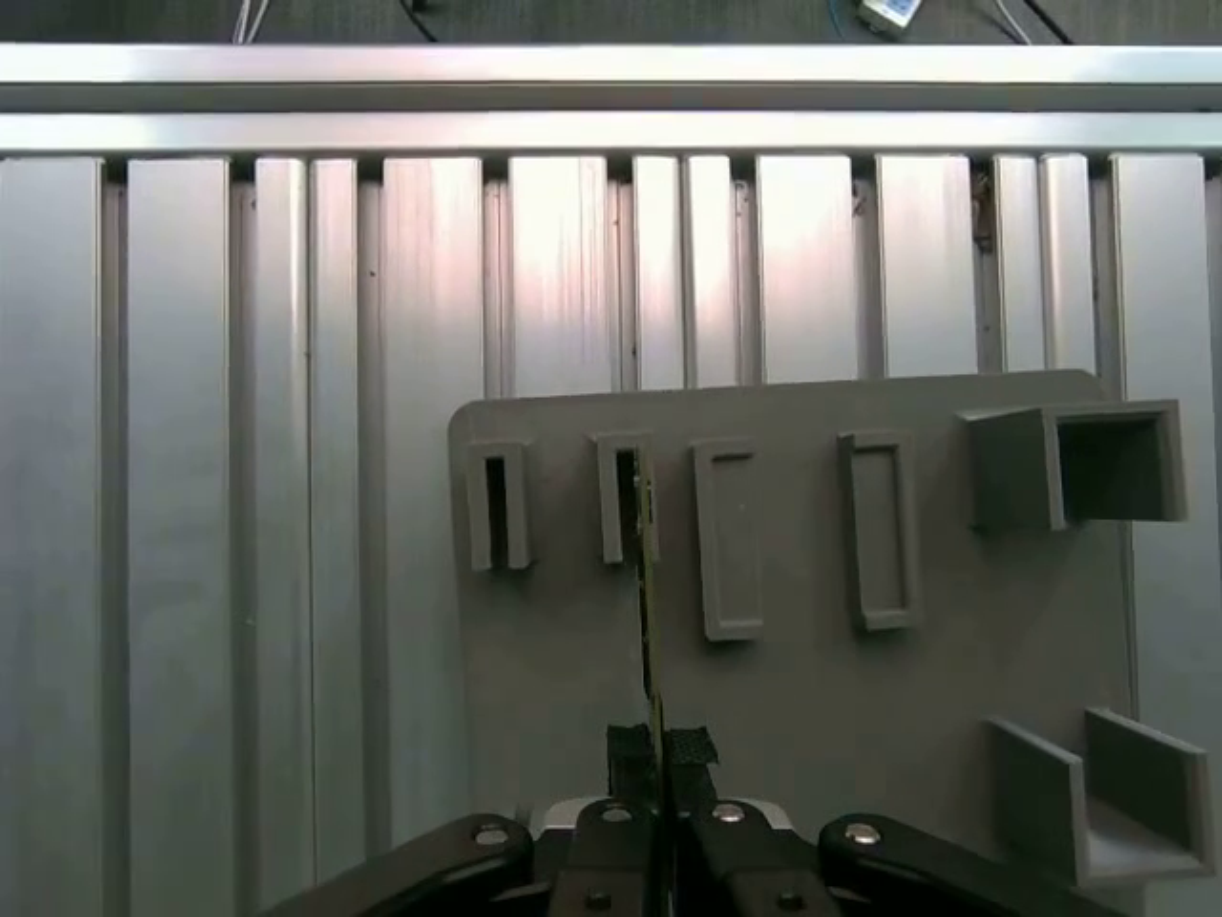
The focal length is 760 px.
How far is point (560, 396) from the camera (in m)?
0.23
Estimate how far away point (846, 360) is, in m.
0.24
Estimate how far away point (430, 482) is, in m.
0.24
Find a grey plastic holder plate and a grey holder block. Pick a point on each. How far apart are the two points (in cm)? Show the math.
Grey plastic holder plate: pixel (850, 625), depth ≈ 23.1 cm
Grey holder block: pixel (1114, 816), depth ≈ 22.0 cm
Offset across the image ≈ 9.2 cm
Depth offset = 23.1 - 22.0 = 1.1 cm
Distance = √(offset across the image² + depth offset²) = √(9.2² + 1.1²) = 9.3 cm
